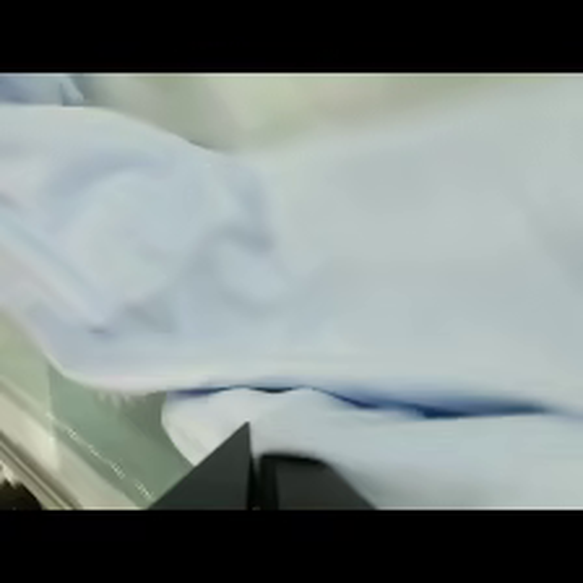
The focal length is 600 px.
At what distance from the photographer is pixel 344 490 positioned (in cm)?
14.1

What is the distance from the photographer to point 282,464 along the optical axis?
6.26 inches

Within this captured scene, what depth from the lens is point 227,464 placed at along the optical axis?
15.6 cm

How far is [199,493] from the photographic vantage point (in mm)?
137

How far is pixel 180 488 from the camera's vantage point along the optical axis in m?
0.14
